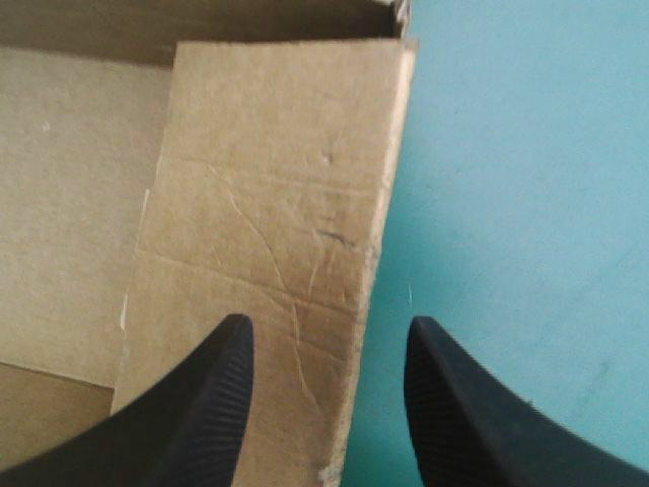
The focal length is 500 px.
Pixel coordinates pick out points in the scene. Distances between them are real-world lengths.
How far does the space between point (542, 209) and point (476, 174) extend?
1.36 inches

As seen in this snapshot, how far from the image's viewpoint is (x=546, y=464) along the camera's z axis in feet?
0.21

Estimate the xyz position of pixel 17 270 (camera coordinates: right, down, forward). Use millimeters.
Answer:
(-166, 27, 275)

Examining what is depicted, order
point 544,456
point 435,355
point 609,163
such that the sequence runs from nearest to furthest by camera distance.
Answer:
point 544,456 < point 435,355 < point 609,163

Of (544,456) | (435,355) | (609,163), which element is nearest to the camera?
(544,456)

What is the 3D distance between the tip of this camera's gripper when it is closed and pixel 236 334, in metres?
0.03

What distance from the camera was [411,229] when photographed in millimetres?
246

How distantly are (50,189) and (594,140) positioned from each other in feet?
0.91

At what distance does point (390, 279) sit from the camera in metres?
0.25

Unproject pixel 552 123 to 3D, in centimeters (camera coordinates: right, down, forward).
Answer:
(10.7, -4.5, 23.7)

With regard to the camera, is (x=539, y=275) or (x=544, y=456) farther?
(x=539, y=275)

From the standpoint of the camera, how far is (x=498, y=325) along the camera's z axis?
0.789ft

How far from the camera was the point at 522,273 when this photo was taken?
0.24m

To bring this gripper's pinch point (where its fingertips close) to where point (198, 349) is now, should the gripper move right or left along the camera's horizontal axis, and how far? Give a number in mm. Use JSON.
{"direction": "left", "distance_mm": 26}

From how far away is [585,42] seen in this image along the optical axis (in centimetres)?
23.6

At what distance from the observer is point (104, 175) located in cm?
26.7

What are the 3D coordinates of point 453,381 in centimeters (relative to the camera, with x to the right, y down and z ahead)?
(2.3, 2.8, 8.8)

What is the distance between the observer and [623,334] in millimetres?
233

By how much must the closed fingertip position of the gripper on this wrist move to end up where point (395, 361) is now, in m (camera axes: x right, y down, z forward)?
(0.034, 0.038, 0.125)

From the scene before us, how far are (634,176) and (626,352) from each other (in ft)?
0.27

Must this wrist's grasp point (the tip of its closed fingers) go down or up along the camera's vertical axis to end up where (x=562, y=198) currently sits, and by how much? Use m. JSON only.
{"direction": "up", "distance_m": 0.042}

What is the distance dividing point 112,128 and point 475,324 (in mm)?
210

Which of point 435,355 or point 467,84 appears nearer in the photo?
point 435,355

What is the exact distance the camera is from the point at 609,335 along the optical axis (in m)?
0.23

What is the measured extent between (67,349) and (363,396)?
6.27 inches

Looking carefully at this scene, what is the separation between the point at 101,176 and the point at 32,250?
5.7cm

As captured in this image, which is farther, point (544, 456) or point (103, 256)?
point (103, 256)
